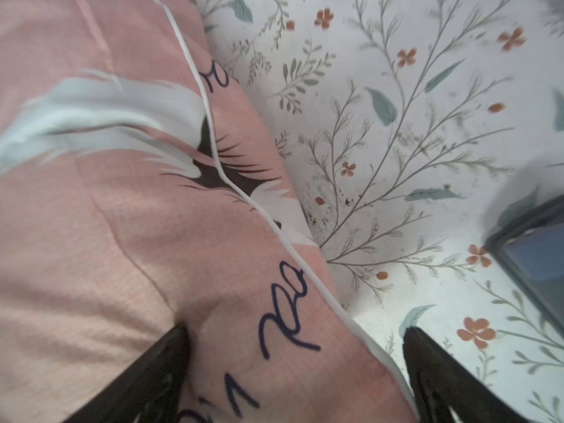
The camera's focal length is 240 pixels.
Q1. Checking: how far is the spot at (x=179, y=390) from my camera right now (cm)?
A1. 9.3

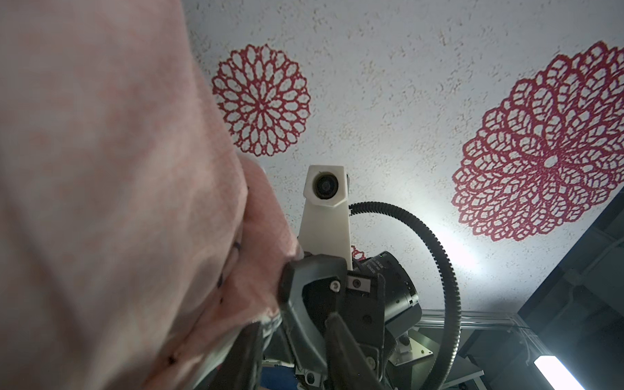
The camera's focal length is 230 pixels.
Q2. Checking: how far is the spot at (x=256, y=54) from my camera right now (cm)?
A2. 37.1

